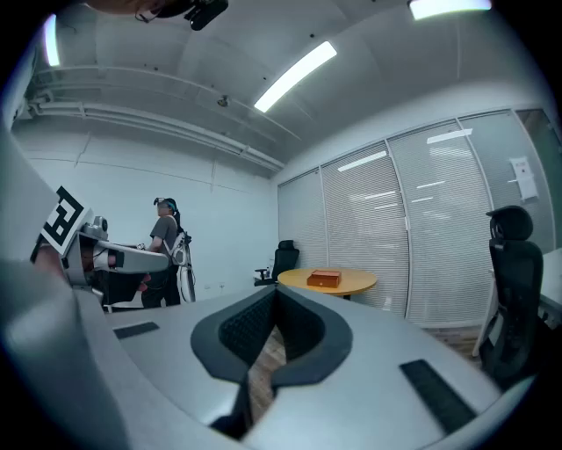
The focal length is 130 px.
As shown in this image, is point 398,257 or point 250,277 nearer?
point 398,257

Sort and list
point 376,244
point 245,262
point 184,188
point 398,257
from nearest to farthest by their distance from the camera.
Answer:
point 398,257, point 376,244, point 184,188, point 245,262

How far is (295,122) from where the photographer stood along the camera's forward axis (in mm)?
2511

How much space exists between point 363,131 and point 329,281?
215.3 centimetres

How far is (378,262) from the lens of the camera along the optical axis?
4.578ft

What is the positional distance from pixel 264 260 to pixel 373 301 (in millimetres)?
2051

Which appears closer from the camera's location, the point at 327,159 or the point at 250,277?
the point at 327,159

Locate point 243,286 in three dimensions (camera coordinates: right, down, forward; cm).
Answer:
(-71.1, 125.4, 234.5)

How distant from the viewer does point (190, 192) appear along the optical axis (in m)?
2.023

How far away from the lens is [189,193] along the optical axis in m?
2.004

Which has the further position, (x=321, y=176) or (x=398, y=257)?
(x=321, y=176)

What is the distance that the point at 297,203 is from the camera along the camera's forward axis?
2.516 m

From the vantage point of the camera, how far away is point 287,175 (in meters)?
2.775

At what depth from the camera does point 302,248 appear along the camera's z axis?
2317 mm

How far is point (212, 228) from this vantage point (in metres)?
2.189

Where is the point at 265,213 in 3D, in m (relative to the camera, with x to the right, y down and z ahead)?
(-0.337, -0.189, 2.924)

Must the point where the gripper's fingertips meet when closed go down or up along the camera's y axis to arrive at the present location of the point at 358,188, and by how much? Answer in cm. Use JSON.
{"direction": "up", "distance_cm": 51.6}

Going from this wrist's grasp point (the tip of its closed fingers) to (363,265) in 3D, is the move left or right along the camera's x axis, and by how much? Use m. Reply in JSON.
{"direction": "right", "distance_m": 1.098}

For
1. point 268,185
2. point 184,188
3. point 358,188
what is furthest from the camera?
point 268,185

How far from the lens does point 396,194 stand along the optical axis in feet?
4.281

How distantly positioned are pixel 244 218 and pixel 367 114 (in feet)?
9.362

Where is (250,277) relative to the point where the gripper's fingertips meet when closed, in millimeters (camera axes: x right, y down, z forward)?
(-585, 1043, 2355)

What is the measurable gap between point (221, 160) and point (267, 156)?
3.129 ft

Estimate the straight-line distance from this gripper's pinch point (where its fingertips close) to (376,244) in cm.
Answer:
181.8

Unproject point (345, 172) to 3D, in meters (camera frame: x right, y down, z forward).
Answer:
(0.982, -0.742, 1.830)

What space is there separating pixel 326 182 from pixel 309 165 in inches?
21.22

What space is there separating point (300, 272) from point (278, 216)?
1583mm
